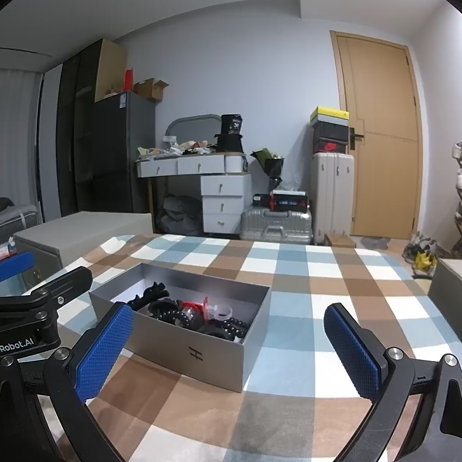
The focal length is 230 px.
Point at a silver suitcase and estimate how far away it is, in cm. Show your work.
Pixel: (261, 223)
Opposite edges: (240, 223), (311, 227)
Size in pixels = √((311 − 240)² + (227 − 223)²) = 71 px
Real size ≈ 46.6 cm
Distance from the camera = focal length × real size / size in pixels = 230 × 46.6 / 71 = 151.0 cm
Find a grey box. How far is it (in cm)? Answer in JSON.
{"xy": [224, 363], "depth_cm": 16.5}
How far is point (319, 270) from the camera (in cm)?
40.8
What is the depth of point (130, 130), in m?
1.778
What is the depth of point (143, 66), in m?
1.978
